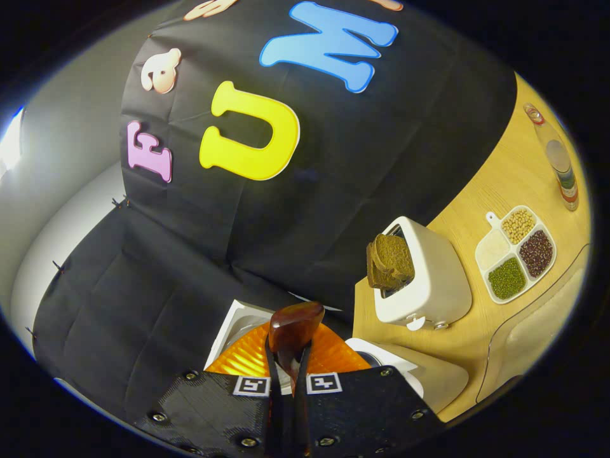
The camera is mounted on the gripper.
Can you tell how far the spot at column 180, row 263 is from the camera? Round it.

88 cm

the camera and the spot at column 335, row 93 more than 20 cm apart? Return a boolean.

True

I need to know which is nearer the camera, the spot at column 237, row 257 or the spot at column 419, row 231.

The spot at column 419, row 231

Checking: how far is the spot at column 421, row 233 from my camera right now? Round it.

36 cm

